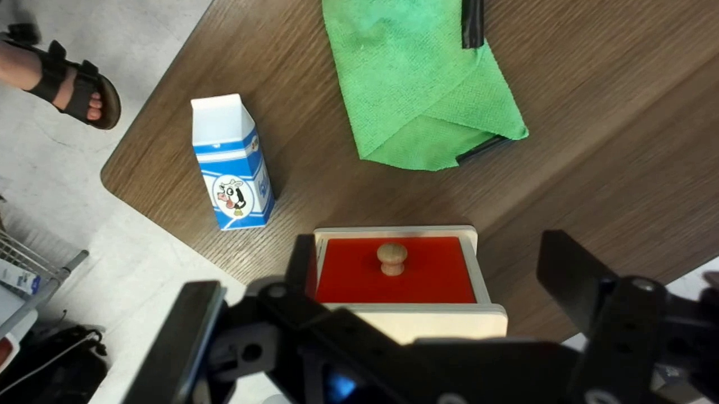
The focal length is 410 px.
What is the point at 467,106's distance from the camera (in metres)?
0.31

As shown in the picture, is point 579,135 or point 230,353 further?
point 579,135

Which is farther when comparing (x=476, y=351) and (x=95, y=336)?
(x=95, y=336)

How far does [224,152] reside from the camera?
0.31 m

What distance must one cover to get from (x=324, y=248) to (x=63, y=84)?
0.79 meters

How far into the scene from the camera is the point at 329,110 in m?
0.33

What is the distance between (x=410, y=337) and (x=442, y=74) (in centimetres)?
18.8

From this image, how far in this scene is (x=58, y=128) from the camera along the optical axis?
1.13 metres

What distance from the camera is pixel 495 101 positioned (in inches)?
11.85

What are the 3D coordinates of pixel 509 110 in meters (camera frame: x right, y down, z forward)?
(0.109, -0.067, 0.300)

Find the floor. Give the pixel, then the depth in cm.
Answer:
(145,235), 128.5 cm

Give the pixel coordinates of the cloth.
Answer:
(410, 84)

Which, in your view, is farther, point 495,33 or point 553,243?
point 495,33

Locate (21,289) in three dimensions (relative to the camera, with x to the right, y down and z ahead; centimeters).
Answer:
(-101.7, 26.1, 124.1)

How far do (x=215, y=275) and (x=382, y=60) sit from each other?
121.5 cm

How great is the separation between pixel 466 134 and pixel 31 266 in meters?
1.45

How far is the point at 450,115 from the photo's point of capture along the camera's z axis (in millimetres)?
314

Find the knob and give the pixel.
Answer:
(392, 252)

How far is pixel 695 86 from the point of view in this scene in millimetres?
293

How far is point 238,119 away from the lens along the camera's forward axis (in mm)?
306
